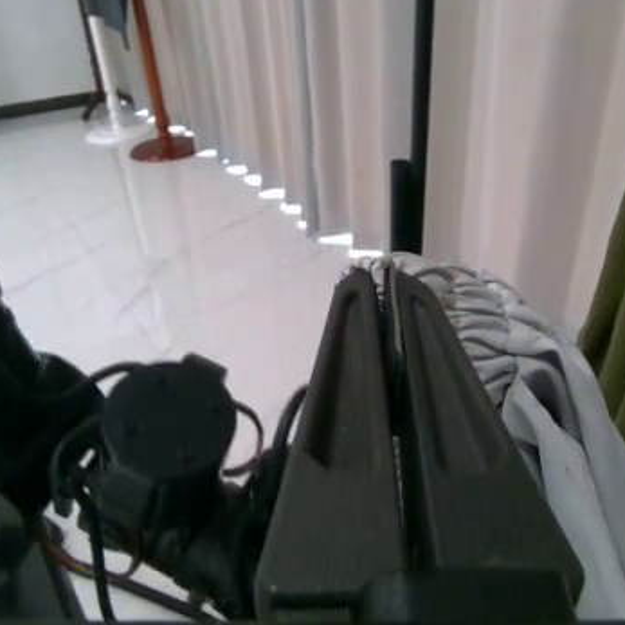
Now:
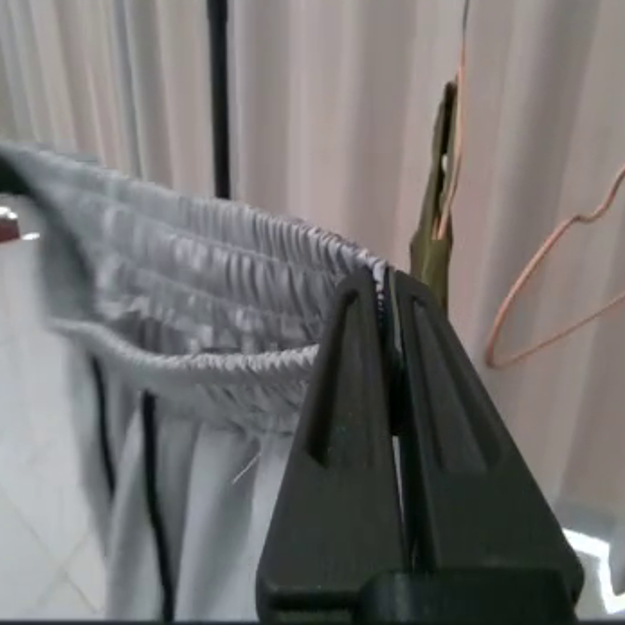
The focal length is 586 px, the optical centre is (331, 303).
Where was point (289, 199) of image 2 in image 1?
[470, 104]
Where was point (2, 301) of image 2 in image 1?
[180, 214]
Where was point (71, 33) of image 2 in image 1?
out of view
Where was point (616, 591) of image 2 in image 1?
out of view
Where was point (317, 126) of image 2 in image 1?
[511, 16]
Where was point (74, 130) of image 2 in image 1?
[247, 42]
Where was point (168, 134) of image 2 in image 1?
[340, 39]
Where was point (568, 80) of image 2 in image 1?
out of view
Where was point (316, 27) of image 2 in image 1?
out of view
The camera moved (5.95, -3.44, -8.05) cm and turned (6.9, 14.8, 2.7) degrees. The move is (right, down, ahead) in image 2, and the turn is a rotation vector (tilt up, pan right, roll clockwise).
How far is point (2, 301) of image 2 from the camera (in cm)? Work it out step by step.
In image 1: (180, 214)
Lens distortion: small
With the camera's turn undone = (180, 214) rotated by (-6.9, -14.8, -2.7) degrees = (3, 292)
Disparity in y = 292 − 301 = -9 px, too small to triangulate
Depth by eye ≈ 221.5 cm
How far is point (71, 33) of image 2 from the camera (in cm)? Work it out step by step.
In image 1: out of view, so can't triangulate
Depth by eye ≈ 204.7 cm
